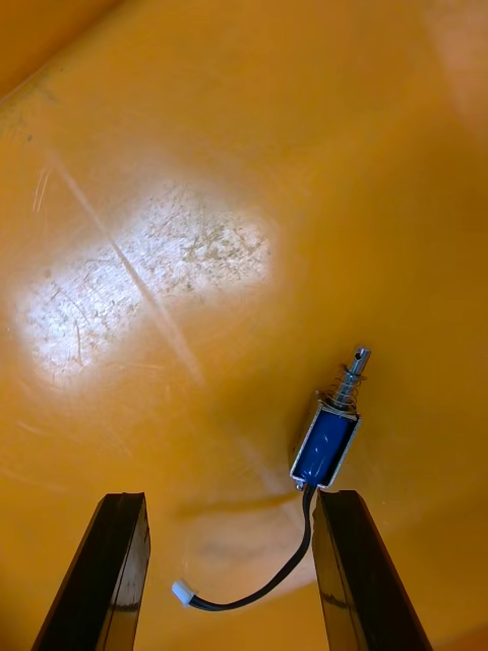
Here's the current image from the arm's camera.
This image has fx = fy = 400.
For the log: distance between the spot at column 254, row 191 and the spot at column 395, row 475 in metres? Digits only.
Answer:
0.118
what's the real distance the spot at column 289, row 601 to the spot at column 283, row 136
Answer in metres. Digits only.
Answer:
0.182
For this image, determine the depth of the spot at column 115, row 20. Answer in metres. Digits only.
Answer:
0.130
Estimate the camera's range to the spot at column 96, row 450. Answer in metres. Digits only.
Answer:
0.158
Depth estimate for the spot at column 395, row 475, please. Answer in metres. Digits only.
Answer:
0.151
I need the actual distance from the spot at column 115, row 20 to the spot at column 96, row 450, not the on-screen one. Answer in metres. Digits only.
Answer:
0.154
